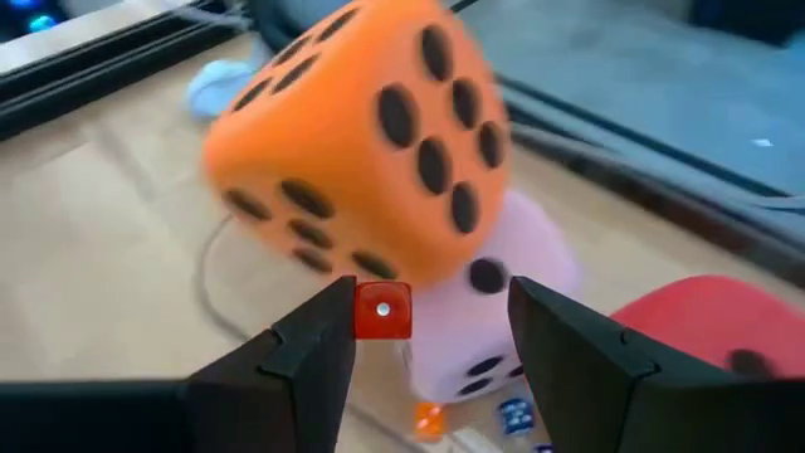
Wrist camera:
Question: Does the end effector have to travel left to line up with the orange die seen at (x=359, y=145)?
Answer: yes

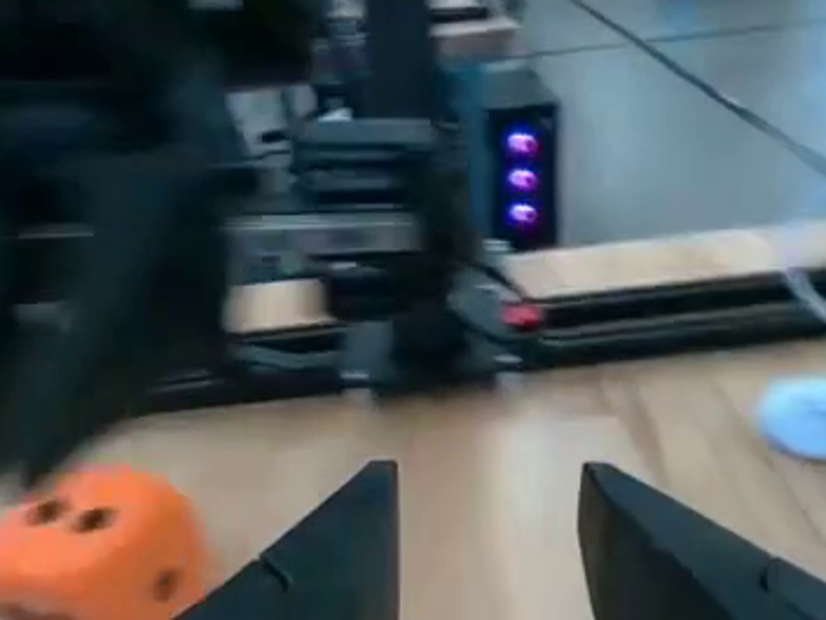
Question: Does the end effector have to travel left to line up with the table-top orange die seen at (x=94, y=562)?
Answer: yes

